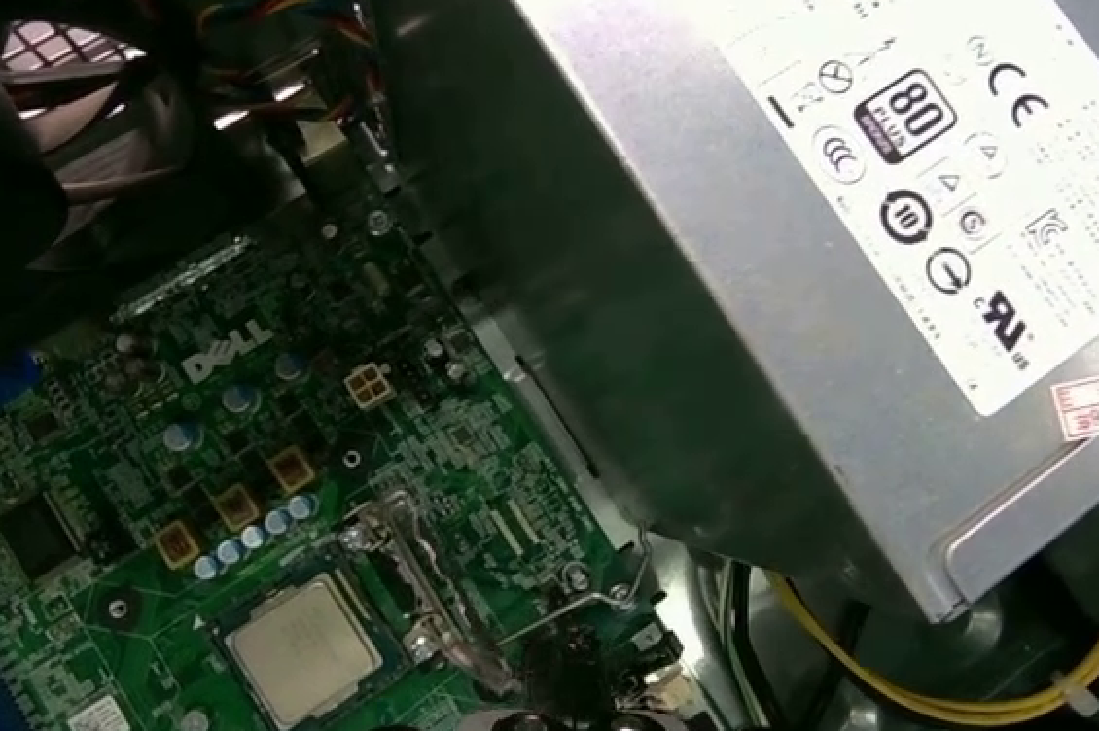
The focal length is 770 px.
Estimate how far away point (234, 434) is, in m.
0.220
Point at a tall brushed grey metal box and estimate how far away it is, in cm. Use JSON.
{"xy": [779, 160], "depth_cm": 9.3}
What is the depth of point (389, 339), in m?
0.228
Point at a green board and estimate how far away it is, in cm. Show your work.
Position in the image: (104, 638)
Opposite edges: (7, 684), (506, 384)
Apparent size = sqrt((506 - 7)**2 + (684 - 384)**2) = 582 px
Actual size ~ 15.9 cm
Depth = focal length * actual size / apparent size = 770 * 15.9 / 582 = 21.0 cm
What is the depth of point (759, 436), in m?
0.102
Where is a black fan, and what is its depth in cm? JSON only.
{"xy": [32, 214], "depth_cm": 13.1}
